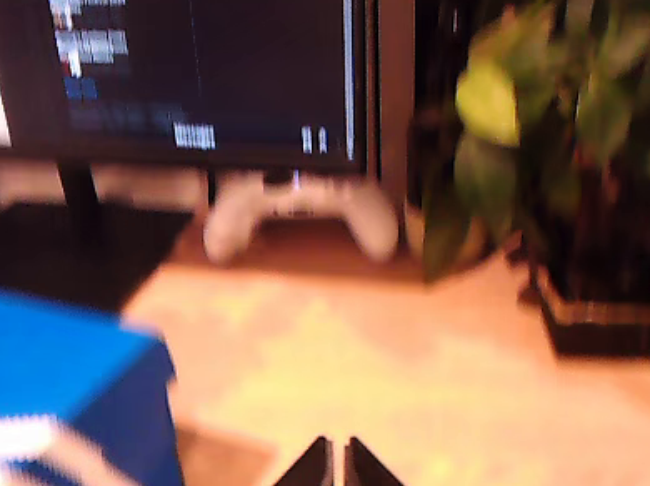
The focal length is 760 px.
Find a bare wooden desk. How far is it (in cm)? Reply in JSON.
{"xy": [582, 448], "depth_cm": 42.5}
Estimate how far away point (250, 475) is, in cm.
42.1
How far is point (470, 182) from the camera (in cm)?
45.5
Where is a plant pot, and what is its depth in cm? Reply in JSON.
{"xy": [649, 313], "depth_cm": 45.8}
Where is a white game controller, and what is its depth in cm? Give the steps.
Pixel: (354, 208)
Edges: (203, 218), (395, 216)
Span in the image = sqrt((395 - 203)**2 + (218 - 216)**2) = 192 px
Real span ~ 15.6 cm
Depth = focal length * real span / span in the image = 760 * 15.6 / 192 = 61.8 cm
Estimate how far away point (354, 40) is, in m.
0.432
